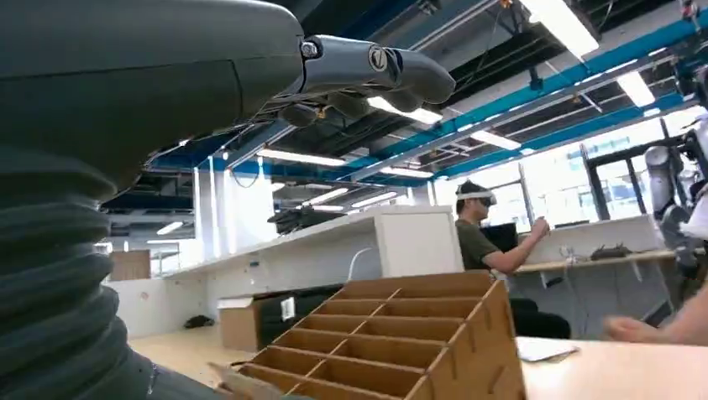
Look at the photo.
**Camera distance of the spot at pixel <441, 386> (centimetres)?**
20.7 cm

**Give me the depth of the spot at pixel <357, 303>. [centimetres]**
34.7 cm

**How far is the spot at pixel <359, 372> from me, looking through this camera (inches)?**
9.6 in

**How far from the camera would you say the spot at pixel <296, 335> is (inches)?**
13.4 in

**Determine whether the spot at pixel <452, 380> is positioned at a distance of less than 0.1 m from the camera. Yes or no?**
No

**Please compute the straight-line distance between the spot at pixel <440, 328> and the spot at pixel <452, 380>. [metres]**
0.041 m

